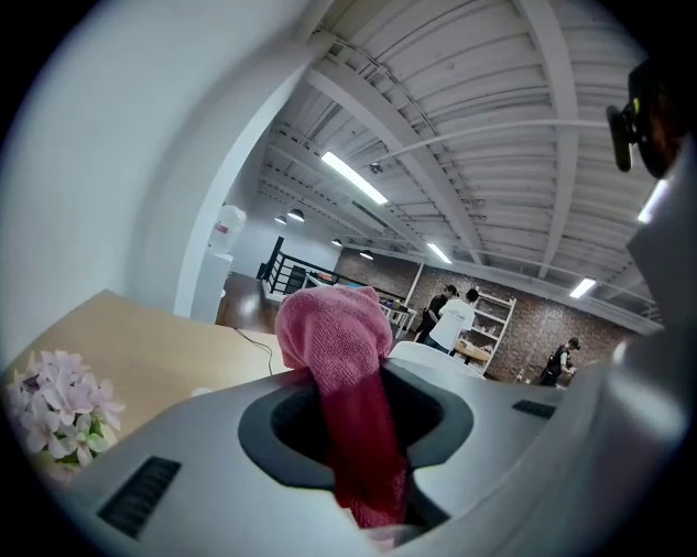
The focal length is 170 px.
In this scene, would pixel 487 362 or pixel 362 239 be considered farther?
pixel 362 239

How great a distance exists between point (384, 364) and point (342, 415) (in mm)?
40

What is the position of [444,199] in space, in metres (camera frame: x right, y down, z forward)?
(1.424, -1.171, 2.125)

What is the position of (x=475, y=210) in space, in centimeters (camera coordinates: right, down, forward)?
(228.3, -121.8, 243.4)

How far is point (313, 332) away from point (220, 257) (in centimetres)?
172.1

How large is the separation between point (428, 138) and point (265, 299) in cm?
398.2

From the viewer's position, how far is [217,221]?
1.26 meters

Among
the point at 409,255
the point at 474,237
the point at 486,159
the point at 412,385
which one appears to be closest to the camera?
the point at 412,385

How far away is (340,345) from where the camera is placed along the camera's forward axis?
94mm

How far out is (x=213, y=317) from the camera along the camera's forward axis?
1.43 meters

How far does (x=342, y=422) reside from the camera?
82mm

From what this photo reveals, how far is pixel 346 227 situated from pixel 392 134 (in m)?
3.77

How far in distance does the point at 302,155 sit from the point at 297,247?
108.77 inches

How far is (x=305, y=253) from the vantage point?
4.98m

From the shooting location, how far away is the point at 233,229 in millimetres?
1370

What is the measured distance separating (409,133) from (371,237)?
3625 millimetres

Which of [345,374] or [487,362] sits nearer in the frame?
[345,374]

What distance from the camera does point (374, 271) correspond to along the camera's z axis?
5113 millimetres

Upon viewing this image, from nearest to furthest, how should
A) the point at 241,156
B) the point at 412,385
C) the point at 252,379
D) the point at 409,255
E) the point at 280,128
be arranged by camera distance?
1. the point at 412,385
2. the point at 252,379
3. the point at 241,156
4. the point at 280,128
5. the point at 409,255

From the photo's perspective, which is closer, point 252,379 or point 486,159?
point 252,379

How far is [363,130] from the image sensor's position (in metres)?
1.83

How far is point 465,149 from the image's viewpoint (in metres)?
1.42

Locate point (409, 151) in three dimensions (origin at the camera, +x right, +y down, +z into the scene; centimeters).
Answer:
(68.8, -145.2, 155.0)
